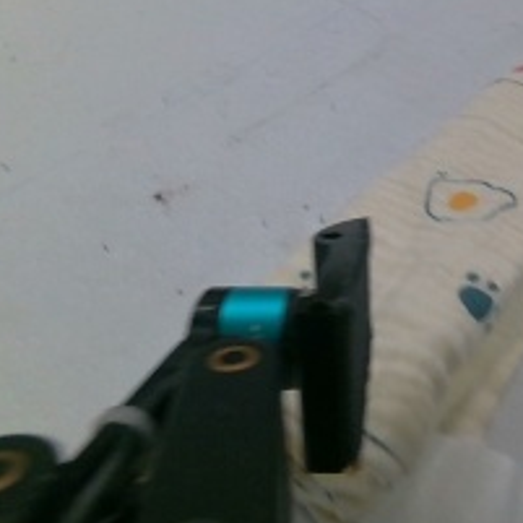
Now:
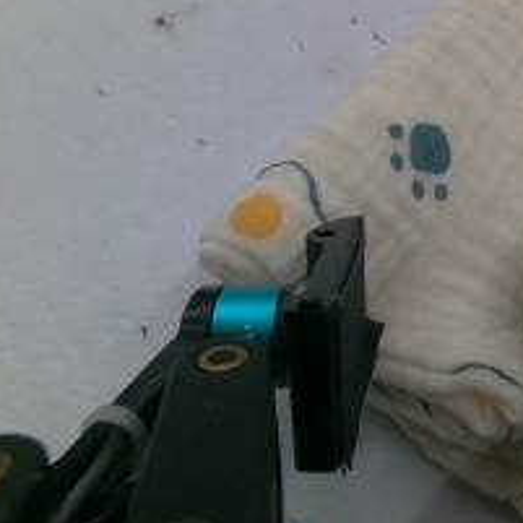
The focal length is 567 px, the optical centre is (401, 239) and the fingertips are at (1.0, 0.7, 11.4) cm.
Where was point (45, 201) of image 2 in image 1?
[51, 331]
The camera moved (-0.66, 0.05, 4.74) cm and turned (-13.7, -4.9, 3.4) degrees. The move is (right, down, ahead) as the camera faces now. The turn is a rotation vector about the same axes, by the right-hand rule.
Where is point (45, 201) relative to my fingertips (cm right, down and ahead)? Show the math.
Same point in image 1: (51, 331)
Lens distortion: small
Corrected for the turn = (51, 331) rotated by (13.7, 4.9, -3.4) degrees = (121, 211)
Disparity in x = 121 − 45 = 76 px
Pixels from centre = 121 − 401 = -280 px
Depth = (focal length × move right − pixels from centre × move ahead) ÷ disparity = (567 × (-0.66) − (-280) × 4.74) ÷ 76 = (-374.22 − (-1327.2)) ÷ 76 = 952.98 ÷ 76 = 12.5 cm
Right of the camera = (x − centre x) × depth ÷ focal length = (45 − 401) × 12.5 ÷ 567 = -7.8 cm
Down from the camera = (y − centre y) × depth ÷ focal length = (201 − 239) × 12.5 ÷ 567 = -0.8 cm
From the fingertips = (right, down, depth) − fingertips = (-7.8, -0.8, 12.5) − (1.0, 0.7, 11.4) = (-8.8, -1.5, 1.1) cm
If I closed now, would that point be between the fingertips? no
